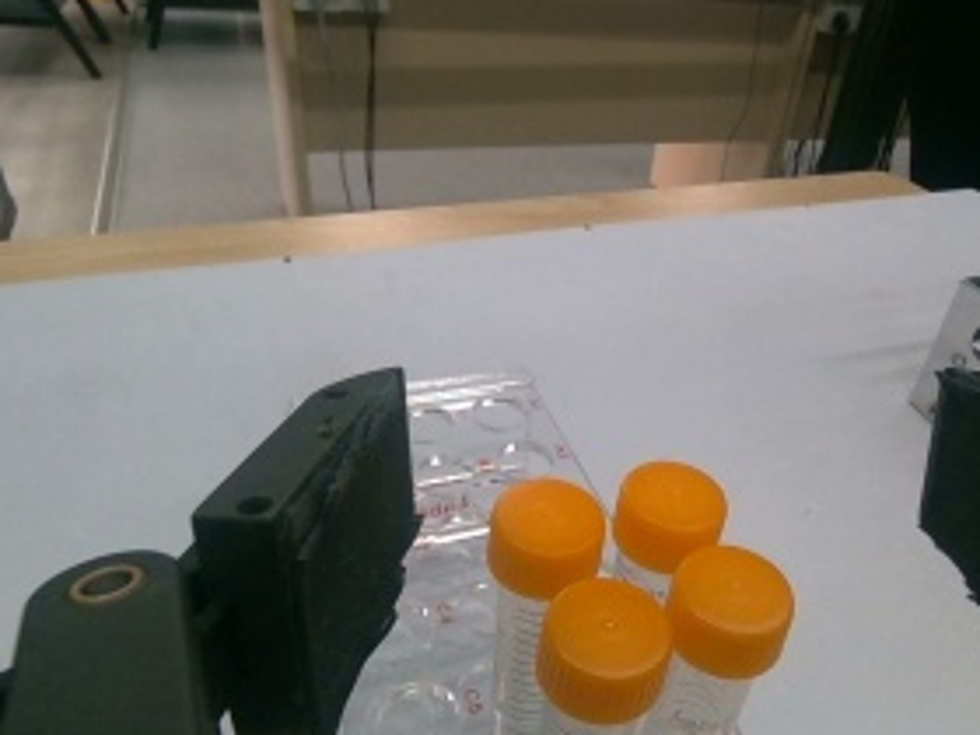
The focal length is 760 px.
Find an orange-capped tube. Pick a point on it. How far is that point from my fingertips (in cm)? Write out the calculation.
Where the fingertips would meet: at (658, 419), depth ~ 11.2 cm
Orange-capped tube: at (670, 498), depth ~ 14.3 cm
Forward = object depth - fingertip depth = 14.3 - 11.2 = 3.1 cm
Right of the fingertips ~ 0.5 cm
Down from the fingertips ~ 1.5 cm
Total distance = sqrt(forward**2 + right**2 + down**2) = sqrt(3.1**2 + 0.5**2 + 1.5**2) = 3.5 cm
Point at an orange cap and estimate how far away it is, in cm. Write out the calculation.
Pixel: (603, 638)
Edge pixels: (587, 718), (621, 582)
Size in pixels = sqrt((621 - 587)**2 + (718 - 582)**2) = 140 px
True size ~ 2.1 cm
Depth = focal length * true size / size in pixels = 760 * 2.1 / 140 = 11.4 cm
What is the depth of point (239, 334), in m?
0.383
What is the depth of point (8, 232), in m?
1.667
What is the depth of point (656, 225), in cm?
54.5
